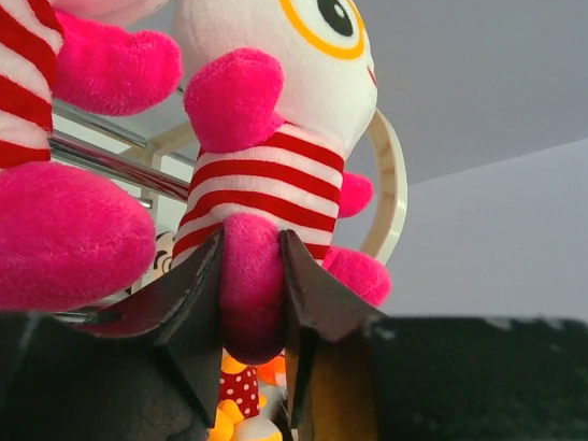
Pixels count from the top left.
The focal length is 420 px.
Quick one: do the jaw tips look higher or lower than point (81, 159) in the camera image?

In the camera image, the jaw tips appear lower than point (81, 159).

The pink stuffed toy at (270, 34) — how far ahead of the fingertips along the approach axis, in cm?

The pink stuffed toy at (270, 34) is 5.4 cm ahead.

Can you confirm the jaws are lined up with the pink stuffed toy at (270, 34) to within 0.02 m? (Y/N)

N

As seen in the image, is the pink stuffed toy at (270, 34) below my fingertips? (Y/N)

N.

